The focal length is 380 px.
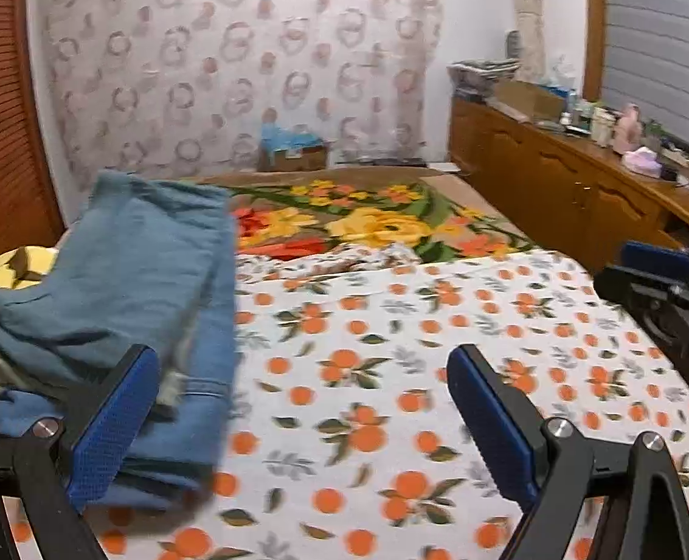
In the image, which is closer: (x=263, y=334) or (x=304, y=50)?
(x=263, y=334)

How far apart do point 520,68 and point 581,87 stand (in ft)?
1.11

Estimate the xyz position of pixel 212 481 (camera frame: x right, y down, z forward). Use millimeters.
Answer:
(-76, 125, 196)

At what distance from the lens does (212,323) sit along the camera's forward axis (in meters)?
0.21

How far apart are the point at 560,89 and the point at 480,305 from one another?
63.65 inches

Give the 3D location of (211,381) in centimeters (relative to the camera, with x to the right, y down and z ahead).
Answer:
(-7.0, 5.6, 18.9)

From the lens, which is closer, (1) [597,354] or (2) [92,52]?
(1) [597,354]

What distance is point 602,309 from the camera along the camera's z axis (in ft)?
1.15

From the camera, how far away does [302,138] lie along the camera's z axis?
1.65m

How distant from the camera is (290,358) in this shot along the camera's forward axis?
0.942 ft

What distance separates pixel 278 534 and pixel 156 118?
176.9cm

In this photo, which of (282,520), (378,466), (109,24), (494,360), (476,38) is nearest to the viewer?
(282,520)

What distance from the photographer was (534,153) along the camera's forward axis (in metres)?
1.34

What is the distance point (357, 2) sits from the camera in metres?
1.40

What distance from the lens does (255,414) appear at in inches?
9.52

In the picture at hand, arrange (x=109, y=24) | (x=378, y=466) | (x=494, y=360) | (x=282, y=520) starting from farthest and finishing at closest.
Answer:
(x=109, y=24) > (x=494, y=360) > (x=378, y=466) > (x=282, y=520)

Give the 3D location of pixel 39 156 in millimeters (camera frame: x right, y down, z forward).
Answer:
(-833, -330, 743)

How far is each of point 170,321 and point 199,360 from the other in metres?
0.03

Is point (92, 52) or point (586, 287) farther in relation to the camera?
point (92, 52)

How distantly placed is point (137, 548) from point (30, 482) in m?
0.17

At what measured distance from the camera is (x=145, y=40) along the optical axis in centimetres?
124.6

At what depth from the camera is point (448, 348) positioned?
1.002ft

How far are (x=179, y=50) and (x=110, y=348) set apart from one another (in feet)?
5.53
